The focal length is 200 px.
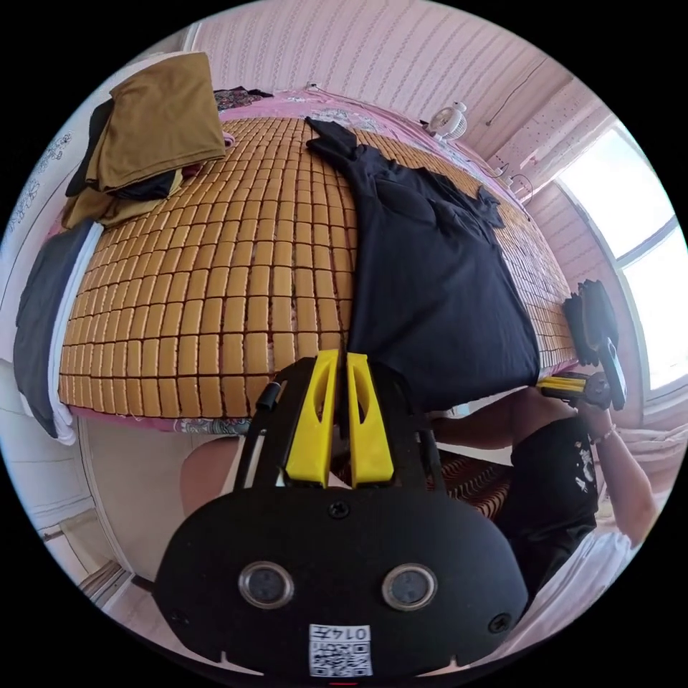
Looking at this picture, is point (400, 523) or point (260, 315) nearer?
point (400, 523)

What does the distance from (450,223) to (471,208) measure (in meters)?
0.21

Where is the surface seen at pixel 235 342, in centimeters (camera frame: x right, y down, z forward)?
(-12.1, -0.9, 20.1)

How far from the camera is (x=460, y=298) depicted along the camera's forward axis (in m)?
0.32

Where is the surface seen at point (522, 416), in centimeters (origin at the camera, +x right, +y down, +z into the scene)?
(46.7, 17.4, 39.6)

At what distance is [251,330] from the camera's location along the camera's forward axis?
20.8 centimetres

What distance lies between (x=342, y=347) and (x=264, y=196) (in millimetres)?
291

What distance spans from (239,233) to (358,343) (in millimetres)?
230

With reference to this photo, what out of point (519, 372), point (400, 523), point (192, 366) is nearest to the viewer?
point (400, 523)

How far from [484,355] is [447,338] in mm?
91

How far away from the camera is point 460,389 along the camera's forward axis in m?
0.27

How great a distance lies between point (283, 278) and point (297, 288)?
0.02 meters

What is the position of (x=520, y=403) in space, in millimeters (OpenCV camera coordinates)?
(485, 144, 425)

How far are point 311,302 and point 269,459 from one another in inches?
8.01

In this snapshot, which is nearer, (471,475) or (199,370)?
(199,370)

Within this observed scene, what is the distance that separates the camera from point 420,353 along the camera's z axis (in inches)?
10.29

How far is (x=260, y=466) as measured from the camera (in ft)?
0.20

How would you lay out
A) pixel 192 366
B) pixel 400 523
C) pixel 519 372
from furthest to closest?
pixel 519 372 > pixel 192 366 > pixel 400 523

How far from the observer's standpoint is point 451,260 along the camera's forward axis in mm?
337

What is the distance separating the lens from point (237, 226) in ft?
0.78

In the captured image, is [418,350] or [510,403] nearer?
[418,350]

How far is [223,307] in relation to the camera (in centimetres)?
21.1

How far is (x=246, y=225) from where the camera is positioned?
0.796ft
